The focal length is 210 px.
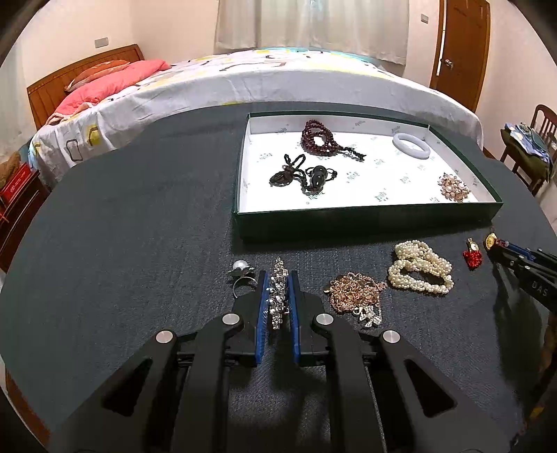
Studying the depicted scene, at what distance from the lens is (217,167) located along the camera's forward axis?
0.248 m

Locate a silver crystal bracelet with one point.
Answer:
(277, 291)

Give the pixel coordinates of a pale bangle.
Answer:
(411, 145)

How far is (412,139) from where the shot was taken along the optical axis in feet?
0.985

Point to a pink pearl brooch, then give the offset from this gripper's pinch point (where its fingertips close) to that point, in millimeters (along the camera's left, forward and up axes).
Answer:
(452,186), offset (-225, 76, 85)

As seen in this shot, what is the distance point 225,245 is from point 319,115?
242 millimetres

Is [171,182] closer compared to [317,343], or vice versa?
[317,343]

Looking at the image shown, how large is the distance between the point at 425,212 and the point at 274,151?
0.195 meters

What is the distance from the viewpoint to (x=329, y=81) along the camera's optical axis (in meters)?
0.446

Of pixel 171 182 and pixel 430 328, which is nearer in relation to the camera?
pixel 430 328

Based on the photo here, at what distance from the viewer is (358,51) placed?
4.149 feet

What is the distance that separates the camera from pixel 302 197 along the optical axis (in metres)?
0.208

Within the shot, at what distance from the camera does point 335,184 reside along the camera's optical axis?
0.221m

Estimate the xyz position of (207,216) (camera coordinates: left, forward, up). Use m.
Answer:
(0.067, 0.194, 0.008)

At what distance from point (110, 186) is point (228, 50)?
1819mm

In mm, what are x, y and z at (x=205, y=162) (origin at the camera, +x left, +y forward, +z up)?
(94, 258, 80)

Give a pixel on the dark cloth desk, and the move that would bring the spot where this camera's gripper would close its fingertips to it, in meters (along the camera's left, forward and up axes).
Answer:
[139, 208], offset (0.157, 0.074, 0.053)

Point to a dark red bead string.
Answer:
(319, 138)

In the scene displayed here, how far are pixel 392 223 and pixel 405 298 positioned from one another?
0.212 ft

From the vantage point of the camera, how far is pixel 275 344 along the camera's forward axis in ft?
0.399

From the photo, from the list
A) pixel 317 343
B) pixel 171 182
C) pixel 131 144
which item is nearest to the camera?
pixel 317 343

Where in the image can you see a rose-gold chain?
[353,294]

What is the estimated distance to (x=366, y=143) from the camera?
289 mm
